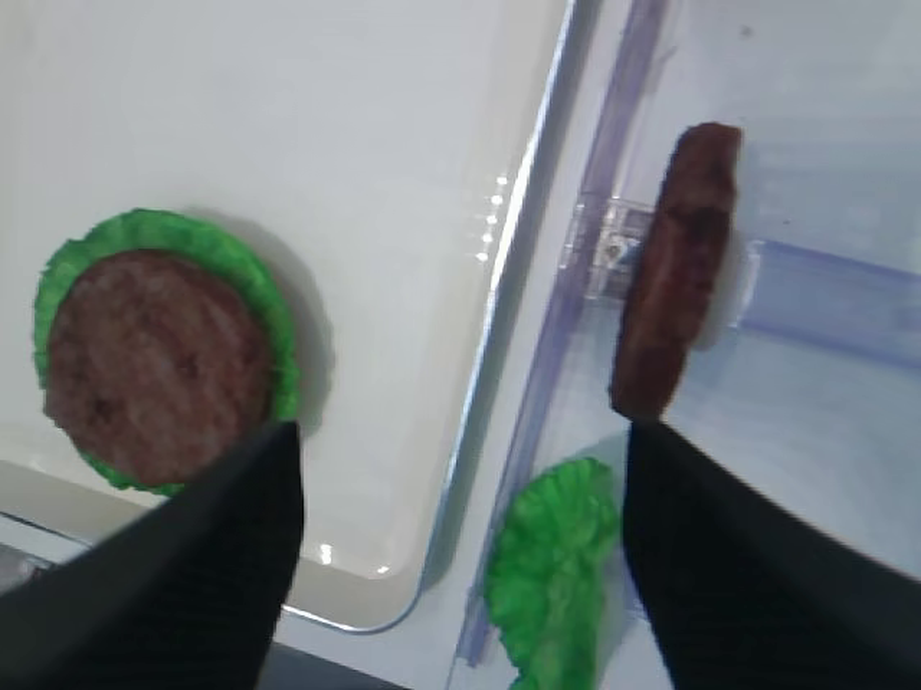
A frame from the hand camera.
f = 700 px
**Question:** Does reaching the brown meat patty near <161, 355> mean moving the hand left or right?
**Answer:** Left.

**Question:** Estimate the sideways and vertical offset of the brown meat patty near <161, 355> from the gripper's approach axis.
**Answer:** Left by 11.3 centimetres, then down by 4.2 centimetres.

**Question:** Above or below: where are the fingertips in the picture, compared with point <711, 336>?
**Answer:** Below.

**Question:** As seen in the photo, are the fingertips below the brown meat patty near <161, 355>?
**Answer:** Yes.

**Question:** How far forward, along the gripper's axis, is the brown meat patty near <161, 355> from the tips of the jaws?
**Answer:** Approx. 13.9 centimetres.

